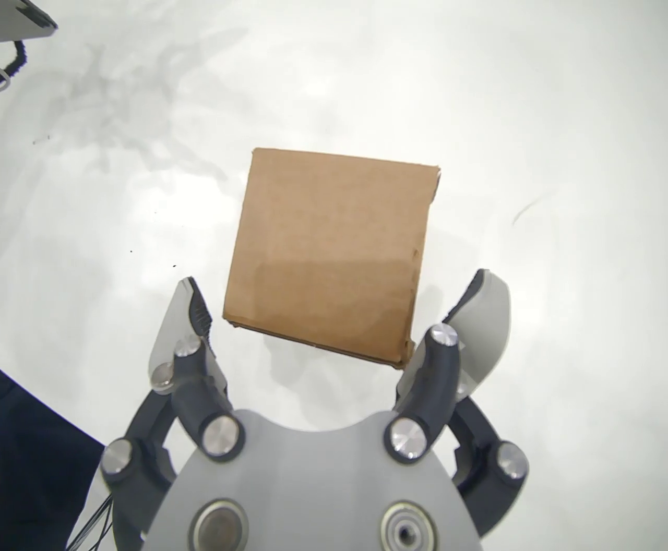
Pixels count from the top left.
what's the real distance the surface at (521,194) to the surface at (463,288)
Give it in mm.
Approximately 78 mm.
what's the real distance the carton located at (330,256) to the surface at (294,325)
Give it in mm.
Approximately 32 mm.
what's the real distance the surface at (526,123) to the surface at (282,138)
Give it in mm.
Approximately 181 mm.
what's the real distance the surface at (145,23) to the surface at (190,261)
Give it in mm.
Approximately 237 mm.
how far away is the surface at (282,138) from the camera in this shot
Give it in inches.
The camera is 7.6 in from the surface at (282,138).
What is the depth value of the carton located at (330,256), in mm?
About 101 mm.
